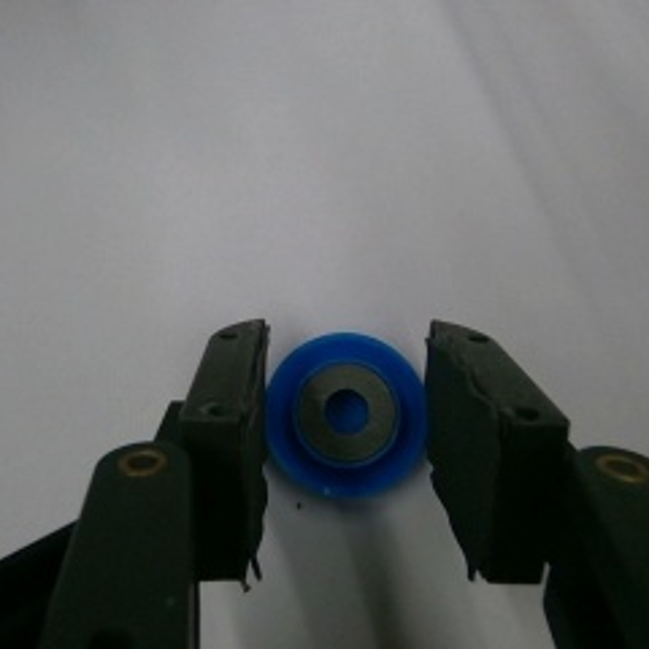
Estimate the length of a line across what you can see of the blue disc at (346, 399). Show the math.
Physical size ~ 2.7 cm
Endpoints: (346, 333), (346, 496)
Apparent size = 496 - 333 = 163 px
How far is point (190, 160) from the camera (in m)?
0.125
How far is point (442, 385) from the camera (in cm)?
8.6
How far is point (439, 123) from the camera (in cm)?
12.7
